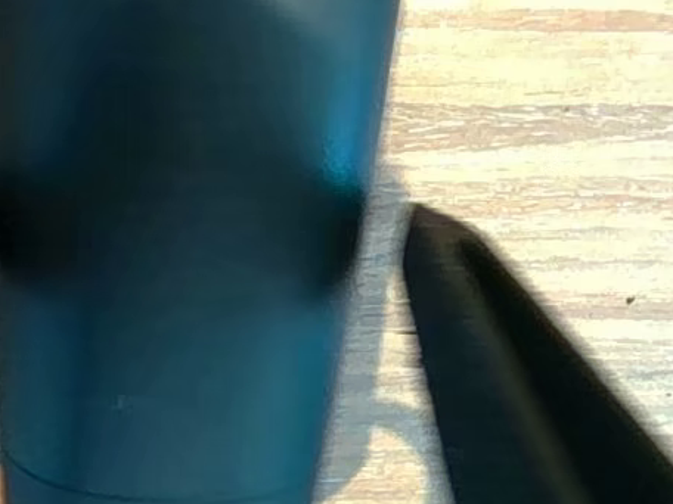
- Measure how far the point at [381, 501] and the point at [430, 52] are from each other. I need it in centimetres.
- About 8.8 centimetres.
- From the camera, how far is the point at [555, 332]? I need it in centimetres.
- It's about 11.3 centimetres away.
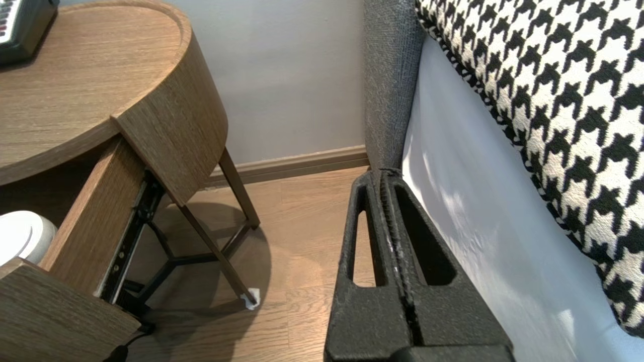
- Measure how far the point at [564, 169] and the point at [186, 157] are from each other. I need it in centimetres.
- About 36.1 centimetres.
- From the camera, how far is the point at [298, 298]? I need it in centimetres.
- It's about 77.8 centimetres away.
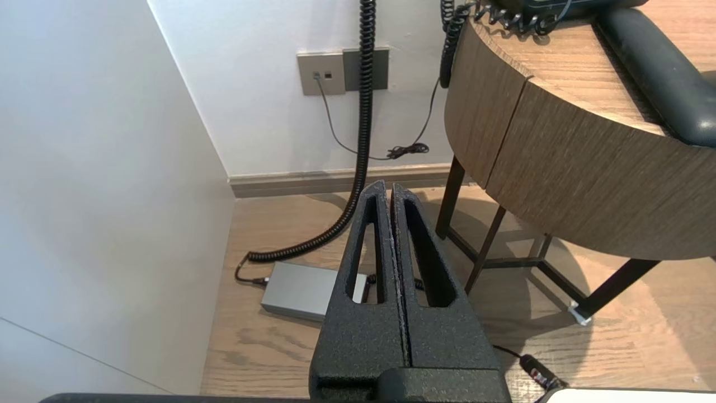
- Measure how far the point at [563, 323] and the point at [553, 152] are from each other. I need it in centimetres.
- About 62.1 centimetres.
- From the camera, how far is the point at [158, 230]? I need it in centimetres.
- It's about 59.1 centimetres away.
